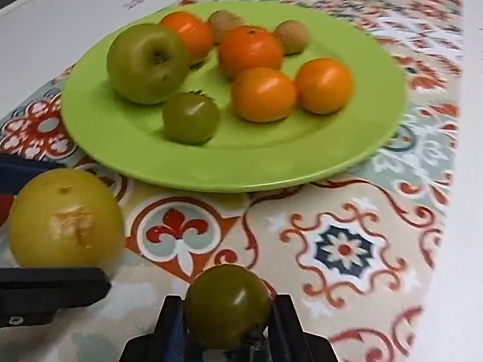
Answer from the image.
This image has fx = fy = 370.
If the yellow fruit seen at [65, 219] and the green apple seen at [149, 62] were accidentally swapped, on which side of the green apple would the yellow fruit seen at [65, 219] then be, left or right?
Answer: Right
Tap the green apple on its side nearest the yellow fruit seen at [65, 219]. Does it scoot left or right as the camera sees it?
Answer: Right
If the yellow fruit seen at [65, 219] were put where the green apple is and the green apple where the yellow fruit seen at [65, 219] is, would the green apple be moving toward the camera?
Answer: Yes
